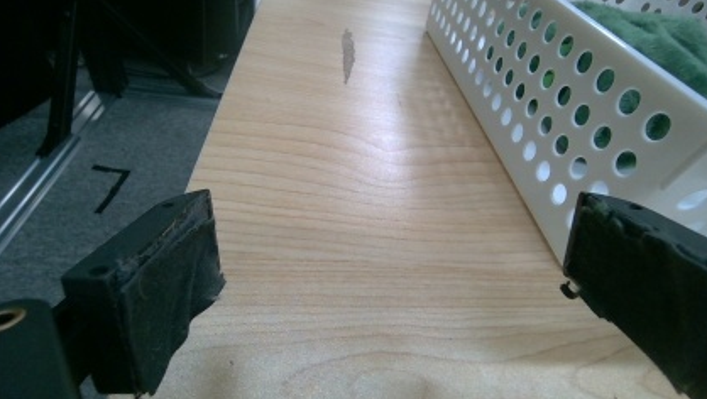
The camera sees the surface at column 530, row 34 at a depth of 18.0 cm.
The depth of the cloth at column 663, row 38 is 19.8 cm.
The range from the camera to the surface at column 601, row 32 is 13.7 cm.
